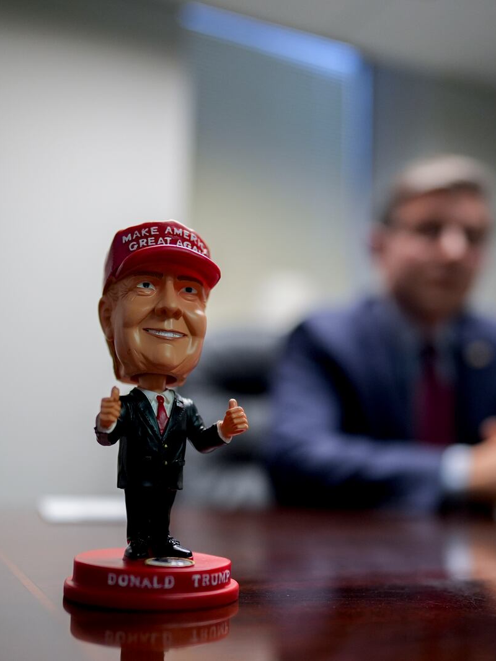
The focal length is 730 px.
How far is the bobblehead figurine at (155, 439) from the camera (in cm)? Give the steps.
Opposite edges: (172, 221), (150, 611)
Physical size: about 25.6 cm
Size in pixels = sqrt((172 - 150)^2 + (611 - 221)^2) = 391 px
Depth = focal length * physical size / size in pixels = 730 * 25.6 / 391 = 47.8 cm
